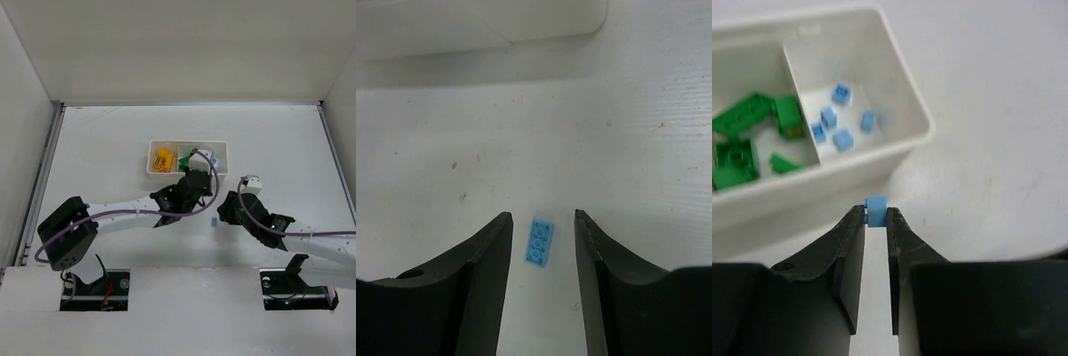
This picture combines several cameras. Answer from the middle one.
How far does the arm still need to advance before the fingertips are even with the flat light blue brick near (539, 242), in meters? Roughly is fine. around 0.02 m
